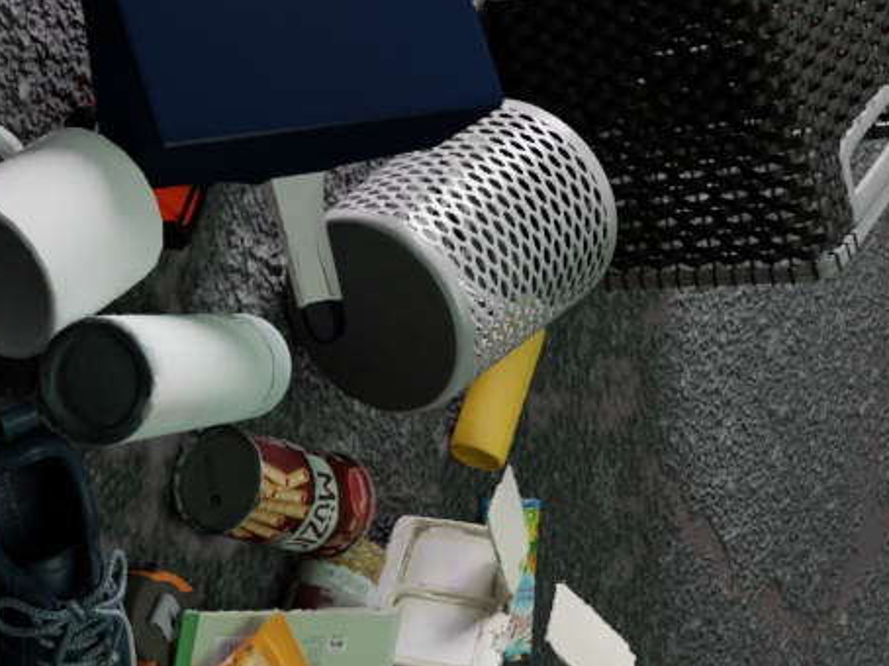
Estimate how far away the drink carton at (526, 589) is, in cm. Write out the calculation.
Endpoints: (526, 498), (512, 663)
Actual span ~ 12.9 cm
Apparent span = sqrt((526 - 512)**2 + (663 - 498)**2) = 166 px
Focal length ~ 1800 px
Depth = focal length * actual span / apparent span = 1800 * 12.9 / 166 = 139.9 cm
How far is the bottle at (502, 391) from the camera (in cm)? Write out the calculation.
Endpoints: (535, 331), (493, 471)
Actual span ~ 11.1 cm
Apparent span = sqrt((535 - 493)**2 + (471 - 331)**2) = 146 px
Depth = focal length * actual span / apparent span = 1800 * 11.1 / 146 = 136.8 cm
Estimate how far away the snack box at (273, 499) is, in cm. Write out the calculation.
Endpoints: (175, 467), (372, 519)
Actual span ~ 12.8 cm
Apparent span = sqrt((372 - 175)**2 + (519 - 467)**2) = 204 px
Depth = focal length * actual span / apparent span = 1800 * 12.8 / 204 = 112.9 cm
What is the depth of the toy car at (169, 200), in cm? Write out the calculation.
Endpoints: (77, 103), (189, 242)
Actual span ~ 10.1 cm
Apparent span = sqrt((189 - 77)**2 + (242 - 103)**2) = 179 px
Depth = focal length * actual span / apparent span = 1800 * 10.1 / 179 = 101.6 cm
